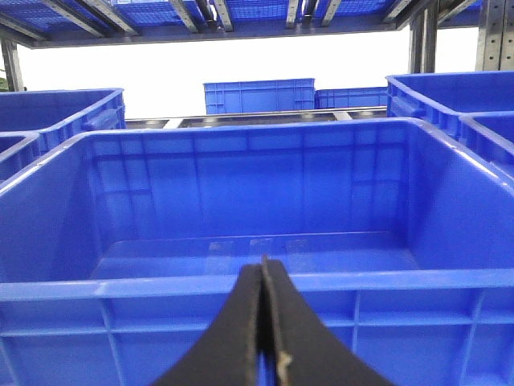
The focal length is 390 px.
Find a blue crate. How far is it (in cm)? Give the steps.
Position in the image: (290, 94)
Edges: (205, 98), (314, 93)
Size in pixels = √((314 - 205)² + (98 - 93)²) = 109 px
Real size ≈ 42.7 cm
Depth = focal length · real size / size in pixels = 390 · 42.7 / 109 = 152.8 cm
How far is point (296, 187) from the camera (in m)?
0.527
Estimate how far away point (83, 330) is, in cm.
22.1
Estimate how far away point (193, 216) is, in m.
0.546
